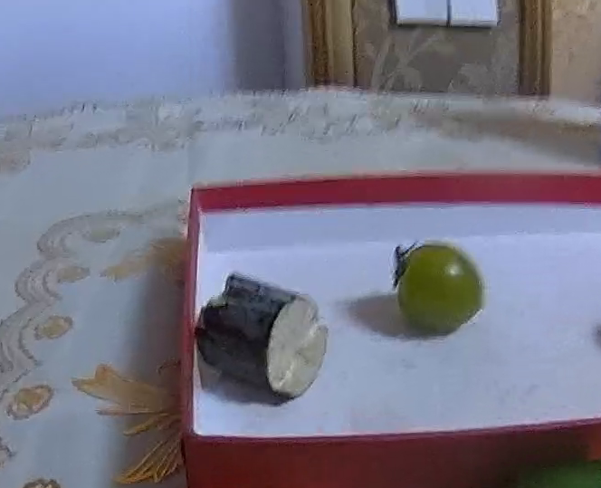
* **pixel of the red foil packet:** no red foil packet in this image
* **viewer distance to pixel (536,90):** 1020 mm
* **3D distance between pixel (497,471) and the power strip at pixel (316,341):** not in view
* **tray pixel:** (360,466)
